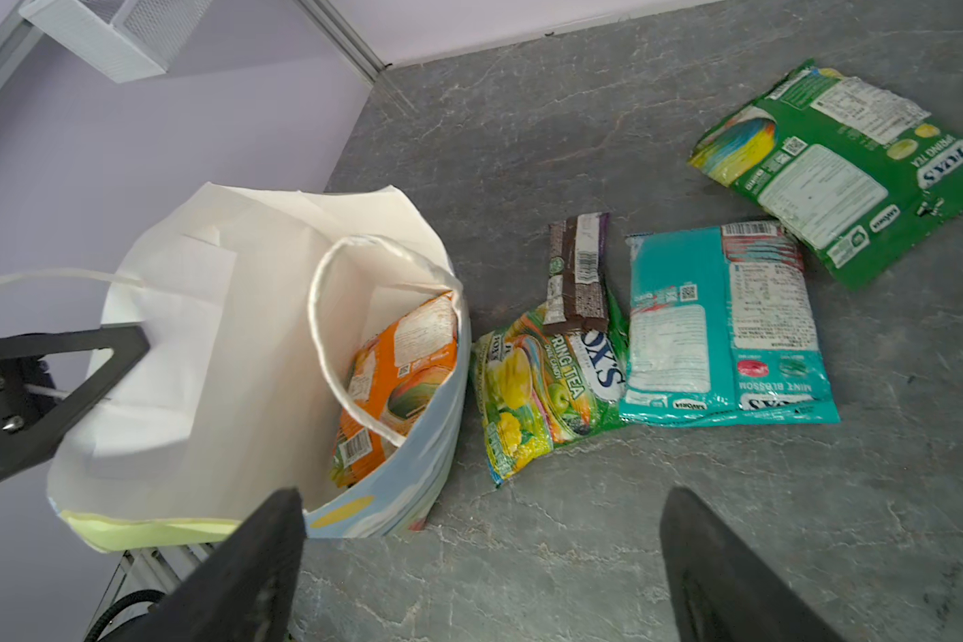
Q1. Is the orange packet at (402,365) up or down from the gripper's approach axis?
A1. Down

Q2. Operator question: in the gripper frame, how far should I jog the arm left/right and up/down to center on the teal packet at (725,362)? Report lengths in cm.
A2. Right by 17.1 centimetres / down by 11.7 centimetres

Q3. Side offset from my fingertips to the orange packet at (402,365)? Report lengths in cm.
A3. Left by 6.3 centimetres

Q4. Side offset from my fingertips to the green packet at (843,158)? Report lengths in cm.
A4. Right by 26.6 centimetres

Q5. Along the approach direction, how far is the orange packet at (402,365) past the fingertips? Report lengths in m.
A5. About 0.252 metres

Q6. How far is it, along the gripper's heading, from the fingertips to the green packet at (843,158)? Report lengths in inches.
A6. About 10.3 inches

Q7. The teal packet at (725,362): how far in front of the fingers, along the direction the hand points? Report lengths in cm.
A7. About 18.7 centimetres

